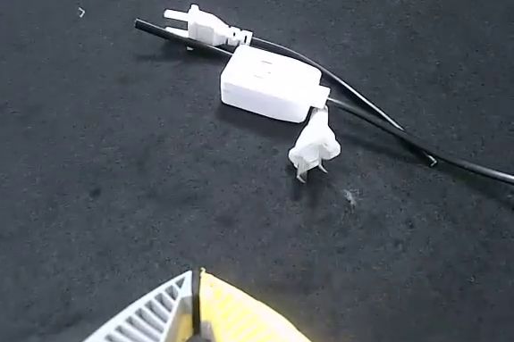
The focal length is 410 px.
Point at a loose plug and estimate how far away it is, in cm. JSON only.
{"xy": [312, 147], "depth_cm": 19.9}
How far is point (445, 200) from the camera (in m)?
0.207
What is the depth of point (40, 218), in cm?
19.2
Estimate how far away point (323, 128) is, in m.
0.205
